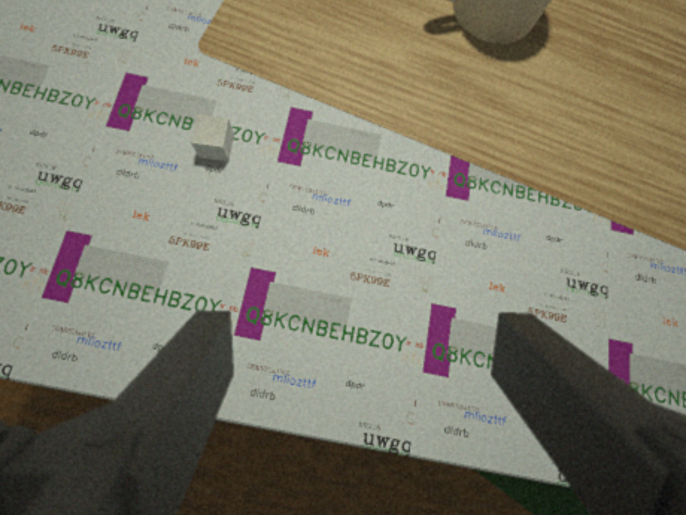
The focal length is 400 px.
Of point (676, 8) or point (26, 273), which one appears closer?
point (26, 273)

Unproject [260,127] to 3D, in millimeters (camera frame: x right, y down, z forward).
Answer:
(-78, -122, 369)

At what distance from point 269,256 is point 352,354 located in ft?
0.360

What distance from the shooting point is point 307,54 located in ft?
1.278

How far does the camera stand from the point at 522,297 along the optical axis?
355 mm

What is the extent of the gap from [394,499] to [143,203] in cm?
112.2

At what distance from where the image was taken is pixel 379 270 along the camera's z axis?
34.9cm

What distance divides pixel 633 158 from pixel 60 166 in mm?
538

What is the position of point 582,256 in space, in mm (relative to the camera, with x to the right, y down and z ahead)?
(220, -2, 368)

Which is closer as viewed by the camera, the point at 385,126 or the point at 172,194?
the point at 172,194

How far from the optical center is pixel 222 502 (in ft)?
3.607

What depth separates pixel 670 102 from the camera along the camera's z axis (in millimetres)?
412

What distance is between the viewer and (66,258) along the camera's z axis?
0.329 meters

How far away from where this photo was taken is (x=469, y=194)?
37.2 centimetres

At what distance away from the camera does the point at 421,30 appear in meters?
0.407

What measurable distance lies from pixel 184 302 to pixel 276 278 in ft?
0.257

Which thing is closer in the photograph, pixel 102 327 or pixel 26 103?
pixel 102 327

